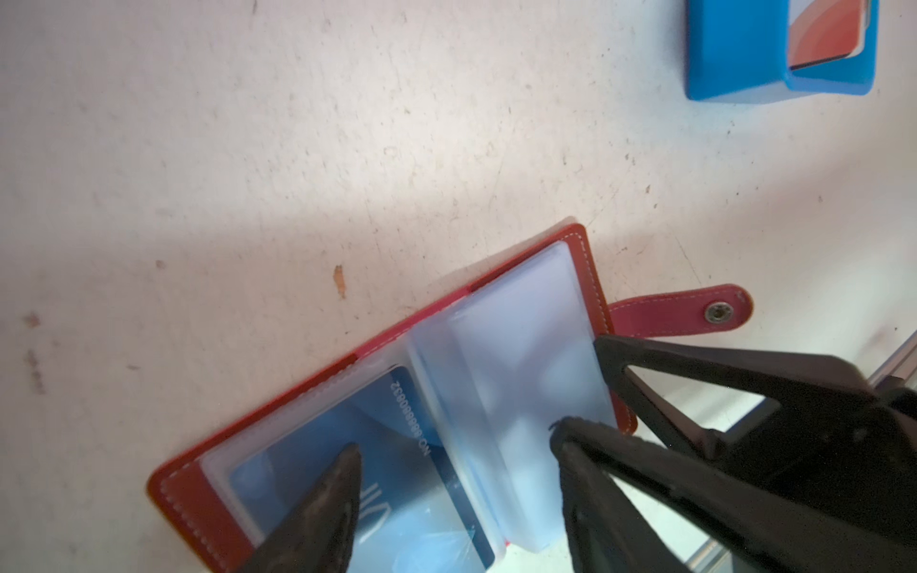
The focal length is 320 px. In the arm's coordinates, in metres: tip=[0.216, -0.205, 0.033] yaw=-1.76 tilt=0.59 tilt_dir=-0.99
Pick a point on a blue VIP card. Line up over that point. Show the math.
Blue VIP card: at (418, 526)
Where the gripper would land: (437, 437)
Error right in the image ~ -0.007 m
Error up in the image ~ -0.027 m
Image right, in the arm's axes = (cos(yaw), sin(yaw)) = (cos(-1.76), sin(-1.76)) = (-0.188, -0.982)
Image up, in the arm's axes = (-sin(yaw), cos(yaw)) = (0.982, -0.188)
Move = error right * image right + error up * image up = -0.007 * (-0.188, -0.982) + (-0.027) * (0.982, -0.188) = (-0.025, 0.012) m
Target = tip + move = (0.216, -0.205) + (-0.025, 0.012) = (0.191, -0.193) m
Length of the move = sqrt((-0.025)**2 + 0.012**2) = 0.028 m
Lined up already (within 0.02 m)? 0.028 >= 0.02, so no
